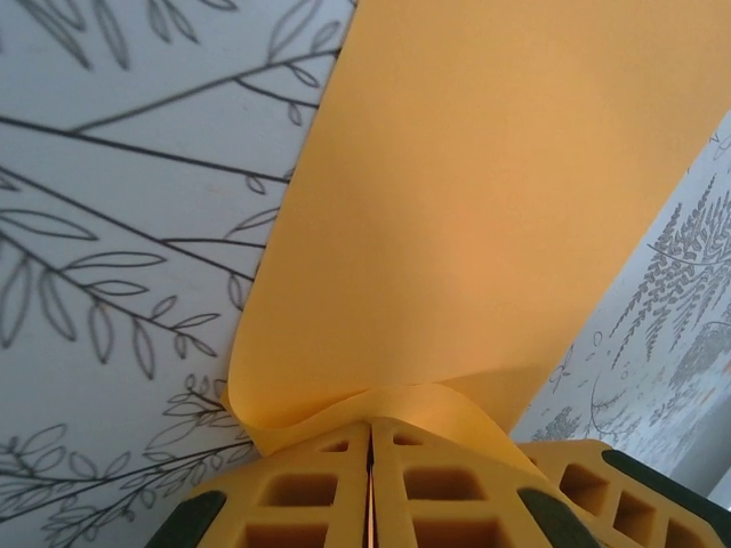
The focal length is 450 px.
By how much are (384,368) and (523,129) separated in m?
0.050

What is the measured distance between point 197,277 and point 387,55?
1.43 inches

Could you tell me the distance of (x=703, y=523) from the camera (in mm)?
103

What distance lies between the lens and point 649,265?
5.75 inches

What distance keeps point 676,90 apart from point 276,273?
102 millimetres

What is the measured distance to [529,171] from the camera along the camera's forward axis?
8.4 centimetres

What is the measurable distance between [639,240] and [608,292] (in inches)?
0.69

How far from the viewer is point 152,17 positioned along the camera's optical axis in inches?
1.59

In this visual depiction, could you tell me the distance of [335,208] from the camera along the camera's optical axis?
2.45 inches

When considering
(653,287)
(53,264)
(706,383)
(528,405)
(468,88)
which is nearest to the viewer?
(53,264)

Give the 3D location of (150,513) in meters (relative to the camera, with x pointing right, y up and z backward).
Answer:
(-0.033, -0.037, -0.069)

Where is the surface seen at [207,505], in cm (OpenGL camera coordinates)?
(-2.1, -3.1, -6.0)

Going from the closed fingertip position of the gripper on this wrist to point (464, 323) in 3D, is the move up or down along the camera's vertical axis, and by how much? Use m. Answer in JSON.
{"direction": "up", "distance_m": 0.024}

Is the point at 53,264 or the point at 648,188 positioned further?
the point at 648,188

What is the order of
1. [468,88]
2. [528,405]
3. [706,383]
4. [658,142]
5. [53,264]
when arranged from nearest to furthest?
[53,264]
[468,88]
[658,142]
[528,405]
[706,383]

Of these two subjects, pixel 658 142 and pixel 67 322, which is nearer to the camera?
pixel 67 322

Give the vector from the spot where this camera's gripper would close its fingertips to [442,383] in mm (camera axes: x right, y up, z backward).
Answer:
(16, 10, -7)

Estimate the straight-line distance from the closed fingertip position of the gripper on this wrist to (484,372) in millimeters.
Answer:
35

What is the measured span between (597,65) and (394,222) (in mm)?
50

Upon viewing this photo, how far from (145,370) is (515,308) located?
0.261 feet

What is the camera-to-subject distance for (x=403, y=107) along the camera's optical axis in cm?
6.1

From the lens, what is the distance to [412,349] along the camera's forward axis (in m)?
0.088

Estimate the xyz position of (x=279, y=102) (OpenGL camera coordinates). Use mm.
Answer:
(-9, 19, -51)

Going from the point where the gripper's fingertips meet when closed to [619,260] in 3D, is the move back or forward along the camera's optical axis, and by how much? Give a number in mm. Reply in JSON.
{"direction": "forward", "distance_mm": 35}

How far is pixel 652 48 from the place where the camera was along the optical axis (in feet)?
0.292

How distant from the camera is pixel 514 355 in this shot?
11.6 cm
